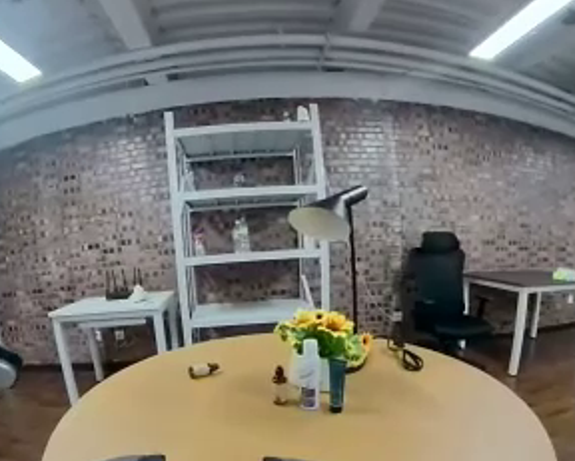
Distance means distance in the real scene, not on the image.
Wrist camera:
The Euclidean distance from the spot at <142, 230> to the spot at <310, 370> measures 2.3 m.
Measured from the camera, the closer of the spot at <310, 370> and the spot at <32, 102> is the spot at <310, 370>.
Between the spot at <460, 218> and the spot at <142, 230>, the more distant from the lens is the spot at <460, 218>.
